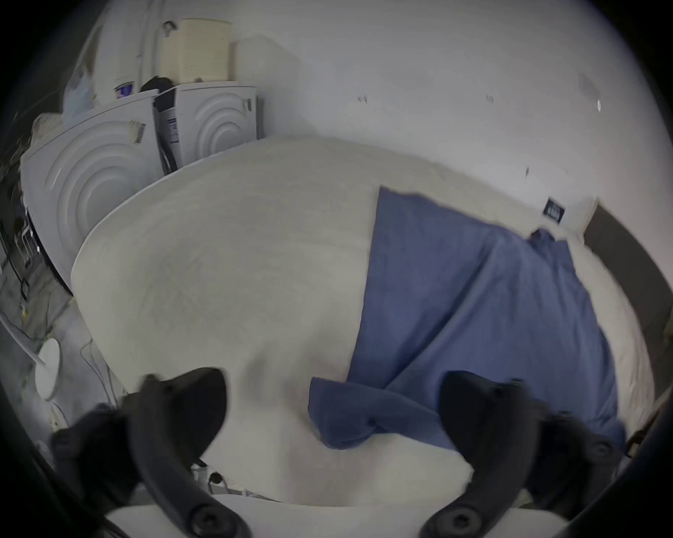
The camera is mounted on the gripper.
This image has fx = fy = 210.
What's the distance to the surface at (496, 308) from the camera position? -> 22.4 cm.
distance from the surface at (276, 417) to the surface at (356, 110)? -> 123.7 cm.
How much distance lies between the surface at (323, 431) and the surface at (369, 308), point to point? -> 12.7 cm.
please estimate depth for the surface at (461, 136) -> 78.7 cm.
what is distance of the surface at (276, 417) to the camera -> 13.1 cm.
Give the 3D distance separating the surface at (259, 129) and the surface at (461, 136). -> 122.1 cm.
is the surface at (323, 431) more distant from the lens than the surface at (369, 308)
Write 1 for yes and 0 for no. -> 0
Which is at less depth: the surface at (356, 110) or the surface at (259, 129)? -> The surface at (356, 110).
